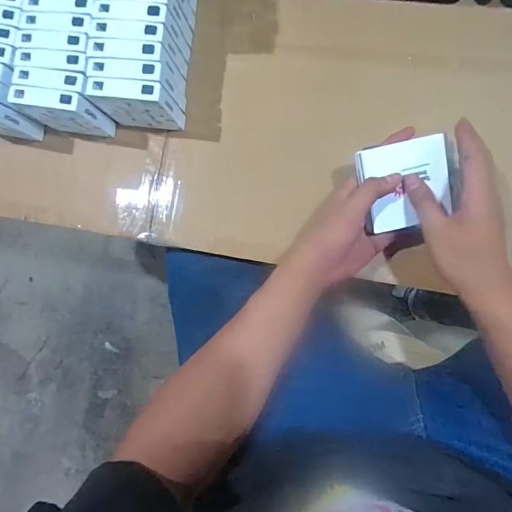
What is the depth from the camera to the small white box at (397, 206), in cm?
39.2
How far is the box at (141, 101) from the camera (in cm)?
45.4
